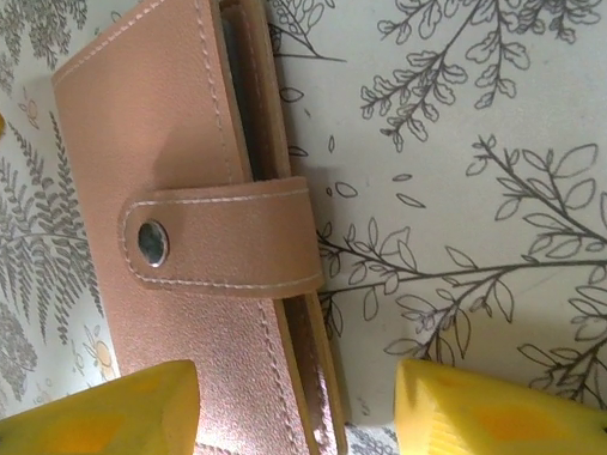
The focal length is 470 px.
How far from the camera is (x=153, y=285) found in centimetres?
10.3

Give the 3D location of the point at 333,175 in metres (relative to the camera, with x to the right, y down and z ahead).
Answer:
(0.006, -0.011, 0.095)

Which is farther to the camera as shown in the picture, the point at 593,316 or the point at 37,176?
the point at 37,176

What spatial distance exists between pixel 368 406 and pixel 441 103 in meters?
0.065

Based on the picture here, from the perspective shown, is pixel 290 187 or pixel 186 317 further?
pixel 186 317

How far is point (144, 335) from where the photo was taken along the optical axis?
122 millimetres

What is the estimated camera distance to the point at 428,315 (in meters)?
0.089

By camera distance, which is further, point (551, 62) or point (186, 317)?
point (186, 317)

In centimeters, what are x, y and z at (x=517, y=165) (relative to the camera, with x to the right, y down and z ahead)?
(3.3, -1.0, 7.3)

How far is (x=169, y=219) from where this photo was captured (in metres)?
0.095

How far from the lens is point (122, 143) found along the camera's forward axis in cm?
11.0

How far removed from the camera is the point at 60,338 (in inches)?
8.09

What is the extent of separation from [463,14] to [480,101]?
14 millimetres

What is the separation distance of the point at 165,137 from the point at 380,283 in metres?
0.054

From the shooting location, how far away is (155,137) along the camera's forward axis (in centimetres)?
10.1

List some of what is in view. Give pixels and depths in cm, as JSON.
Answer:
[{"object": "card holder", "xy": [181, 192], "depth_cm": 9.2}]

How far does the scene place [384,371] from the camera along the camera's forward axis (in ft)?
0.320
